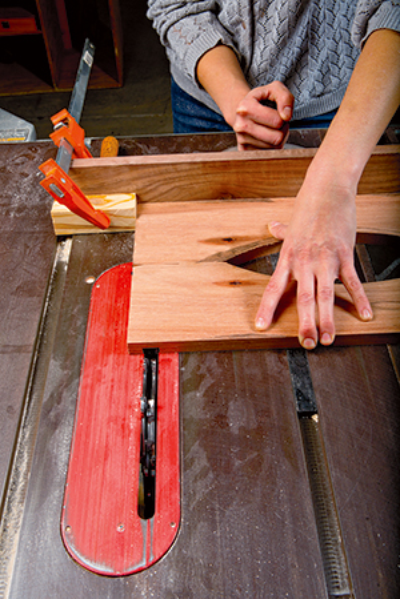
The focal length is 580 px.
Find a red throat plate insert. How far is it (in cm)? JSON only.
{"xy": [118, 445], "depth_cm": 55.0}
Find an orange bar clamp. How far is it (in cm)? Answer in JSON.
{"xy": [63, 179], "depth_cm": 61.8}
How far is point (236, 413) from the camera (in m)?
0.56
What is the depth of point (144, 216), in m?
0.69
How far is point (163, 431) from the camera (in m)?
0.56
